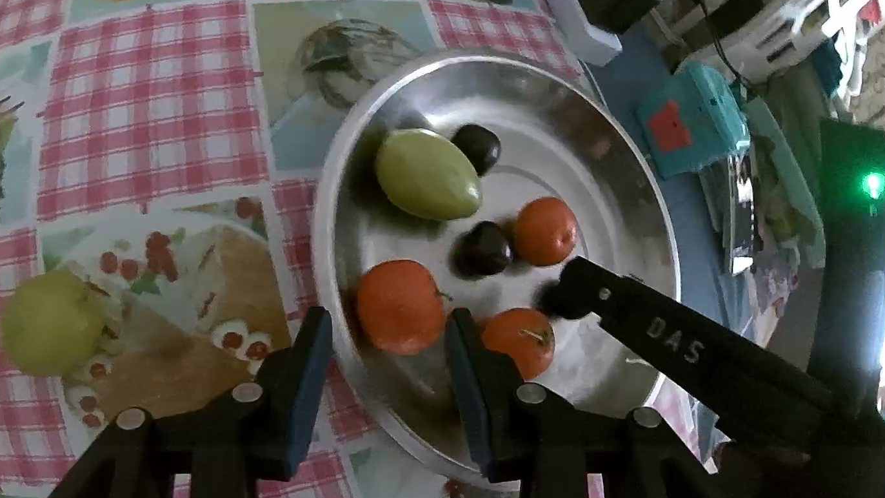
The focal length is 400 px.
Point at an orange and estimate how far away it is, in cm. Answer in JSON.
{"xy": [400, 308], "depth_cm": 15.1}
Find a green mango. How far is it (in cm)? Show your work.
Location: (426, 176)
Opposite edges: (375, 158), (480, 193)
Span in the image = √((480 - 375)² + (193 - 158)²) = 111 px
True span ≈ 5.2 cm
Depth = focal length × true span / span in the image = 400 × 5.2 / 111 = 18.7 cm
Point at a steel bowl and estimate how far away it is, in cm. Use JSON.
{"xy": [604, 121], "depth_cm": 23.2}
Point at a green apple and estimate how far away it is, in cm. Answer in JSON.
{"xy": [52, 321], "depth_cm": 10.2}
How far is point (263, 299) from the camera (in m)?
0.166
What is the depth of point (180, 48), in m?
0.187
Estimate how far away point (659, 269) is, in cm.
21.9
